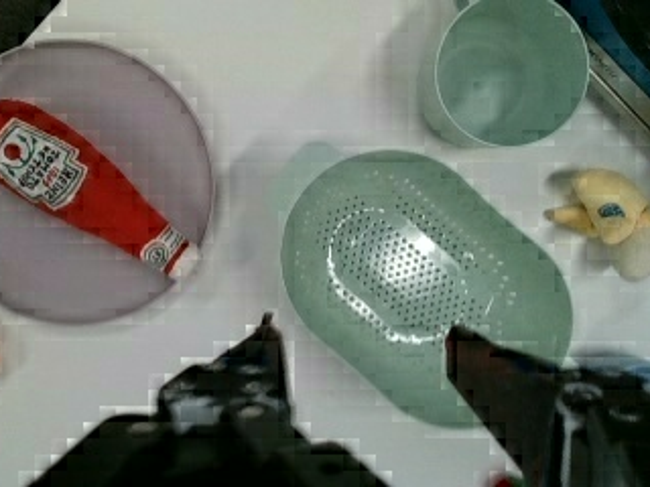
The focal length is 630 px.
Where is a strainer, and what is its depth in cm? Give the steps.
Location: (409, 262)
Endpoints: (352, 364), (492, 208)
Apparent size = sqrt((492 - 352)^2 + (364 - 208)^2) = 210 px
True size ≈ 18.0 cm
Depth = focal length * true size / apparent size = 630 * 18.0 / 210 = 54.0 cm
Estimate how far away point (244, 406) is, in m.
0.11
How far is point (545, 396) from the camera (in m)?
0.13
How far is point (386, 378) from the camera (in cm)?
54.2
